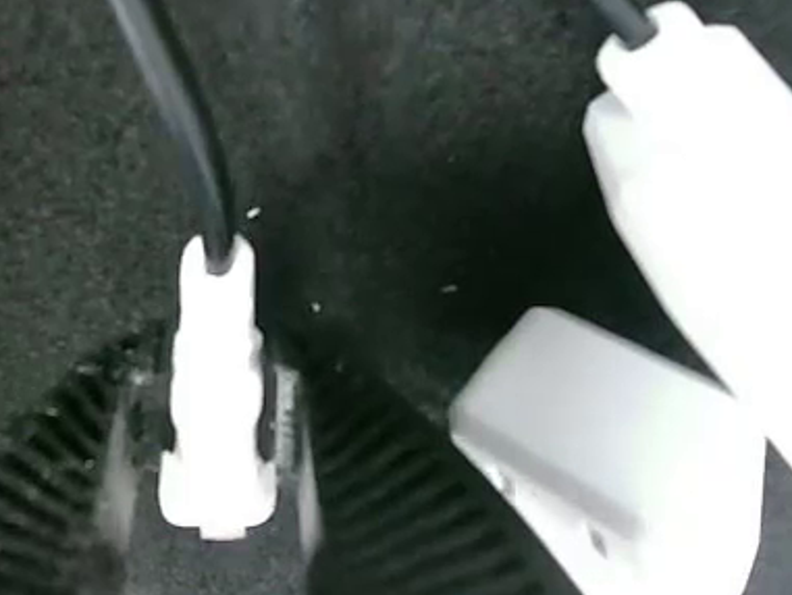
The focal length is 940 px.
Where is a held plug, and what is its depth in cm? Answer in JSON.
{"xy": [217, 344], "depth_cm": 10.9}
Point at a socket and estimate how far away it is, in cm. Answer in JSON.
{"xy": [751, 281], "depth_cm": 8.8}
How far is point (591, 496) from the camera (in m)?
0.099
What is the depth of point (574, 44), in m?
0.102
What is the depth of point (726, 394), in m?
0.103
